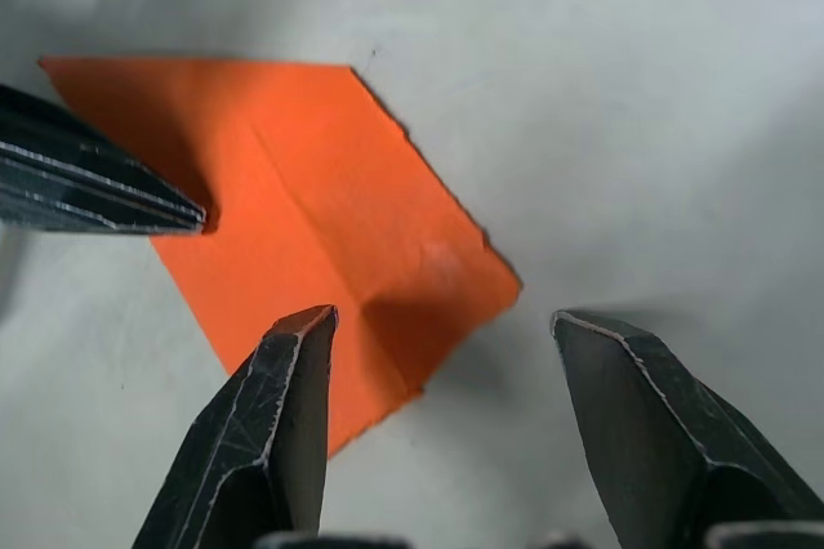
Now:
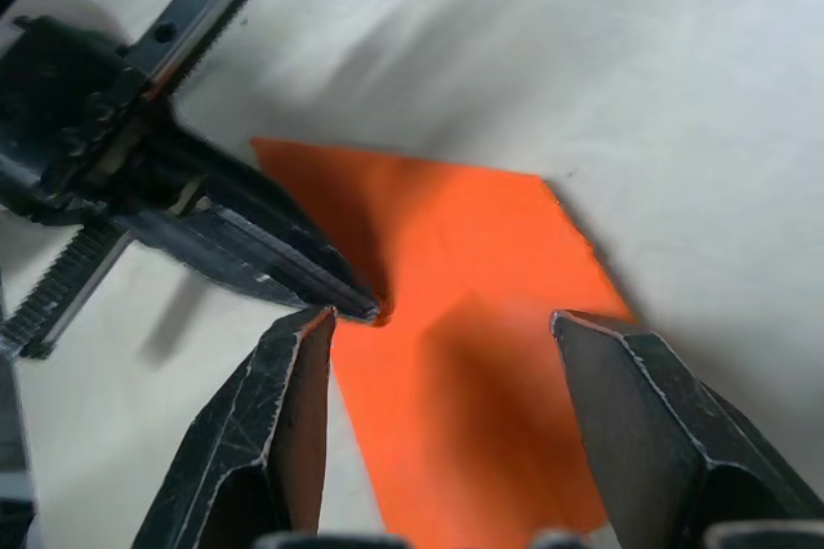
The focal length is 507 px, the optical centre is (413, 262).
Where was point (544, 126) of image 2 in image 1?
[339, 7]
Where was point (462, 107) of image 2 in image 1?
out of view
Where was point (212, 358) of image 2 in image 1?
[51, 310]
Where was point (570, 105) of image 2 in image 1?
out of view
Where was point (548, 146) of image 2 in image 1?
[345, 28]
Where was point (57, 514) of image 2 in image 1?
out of view
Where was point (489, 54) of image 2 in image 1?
out of view
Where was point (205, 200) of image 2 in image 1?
out of view
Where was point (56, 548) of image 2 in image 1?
out of view
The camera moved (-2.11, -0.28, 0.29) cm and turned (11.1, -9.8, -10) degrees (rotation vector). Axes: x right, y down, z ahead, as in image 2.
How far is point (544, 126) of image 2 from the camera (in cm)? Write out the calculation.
Same point in image 1: (339, 7)
Lens distortion: small
Corrected for the turn = (339, 7) rotated by (-11.1, 9.8, 10) degrees = (462, 120)
Disparity in x = 462 − 544 = -82 px
Pixels from centre = 462 − 413 = 49 px
Depth = (focal length × move right − pixels from centre × move ahead) ÷ disparity = (507 × (-2.11) − 49 × 0.29) ÷ (-82) = (-1069.77 − 14.21) ÷ (-82) = -1083.98 ÷ (-82) = 13.2 cm
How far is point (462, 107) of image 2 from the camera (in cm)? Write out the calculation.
Same point in image 1: out of view, so can't triangulate
Depth by eye ≈ 14.1 cm
